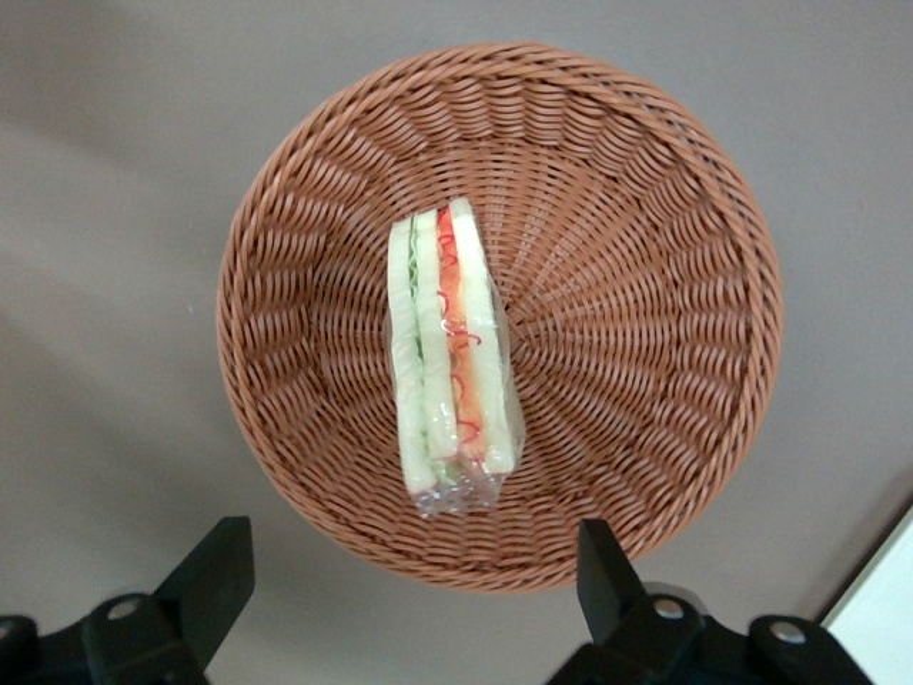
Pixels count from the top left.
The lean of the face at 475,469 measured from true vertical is 76 degrees.
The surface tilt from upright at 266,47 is 90 degrees.
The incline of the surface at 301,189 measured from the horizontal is 58 degrees.
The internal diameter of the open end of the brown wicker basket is 0.272 m.
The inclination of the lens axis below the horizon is 76 degrees.
